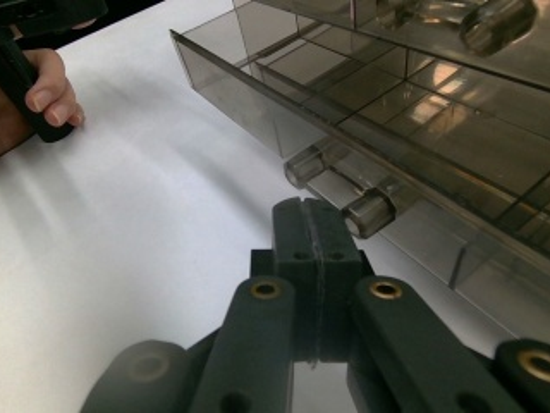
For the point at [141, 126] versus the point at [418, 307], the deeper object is the point at [141, 126].
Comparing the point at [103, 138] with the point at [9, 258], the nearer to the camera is the point at [9, 258].
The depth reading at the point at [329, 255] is 76mm.
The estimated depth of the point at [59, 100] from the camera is 234mm.
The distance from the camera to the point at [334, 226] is 87mm.
